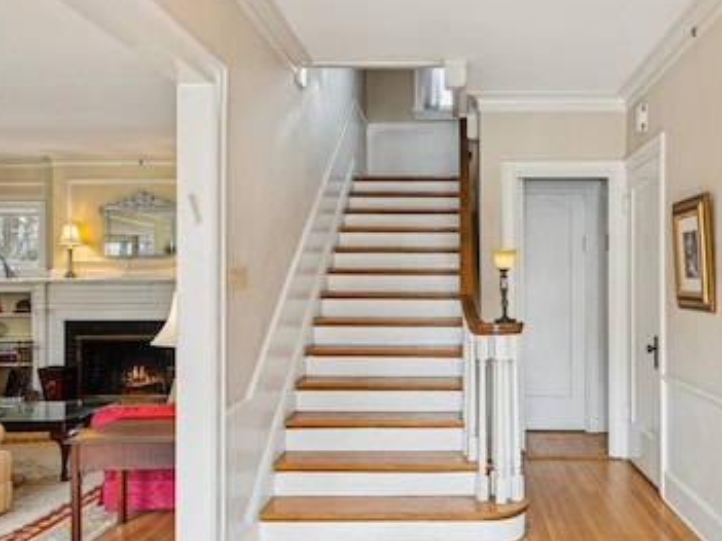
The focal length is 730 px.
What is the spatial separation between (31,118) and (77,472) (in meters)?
3.95

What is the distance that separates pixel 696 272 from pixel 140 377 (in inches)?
240

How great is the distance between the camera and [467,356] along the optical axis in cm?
390

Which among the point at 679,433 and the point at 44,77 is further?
the point at 44,77

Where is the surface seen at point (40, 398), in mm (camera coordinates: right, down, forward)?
(-3173, 1293, 7845)

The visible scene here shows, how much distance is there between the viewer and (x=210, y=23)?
3082 mm

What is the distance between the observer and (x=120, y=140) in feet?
24.3

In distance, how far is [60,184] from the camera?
27.0ft

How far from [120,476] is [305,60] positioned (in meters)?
2.61

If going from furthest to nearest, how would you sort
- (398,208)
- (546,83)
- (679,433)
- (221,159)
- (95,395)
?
(95,395) > (398,208) > (546,83) > (679,433) > (221,159)

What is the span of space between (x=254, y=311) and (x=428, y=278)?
2.05m

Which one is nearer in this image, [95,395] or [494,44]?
[494,44]

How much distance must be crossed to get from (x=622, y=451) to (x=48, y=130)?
569cm

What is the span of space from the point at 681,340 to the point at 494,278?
169 cm

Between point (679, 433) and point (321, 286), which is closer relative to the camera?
point (679, 433)

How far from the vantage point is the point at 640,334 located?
489cm

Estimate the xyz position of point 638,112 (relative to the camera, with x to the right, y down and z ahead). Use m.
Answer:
(1.86, -1.06, 4.71)

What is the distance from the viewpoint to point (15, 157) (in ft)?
27.2

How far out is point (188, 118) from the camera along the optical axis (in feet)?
10.2

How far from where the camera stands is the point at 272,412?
3943mm

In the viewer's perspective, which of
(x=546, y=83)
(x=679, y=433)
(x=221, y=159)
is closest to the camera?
(x=221, y=159)

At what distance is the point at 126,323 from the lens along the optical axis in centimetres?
792

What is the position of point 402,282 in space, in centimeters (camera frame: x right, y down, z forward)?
(32, 10, 552)
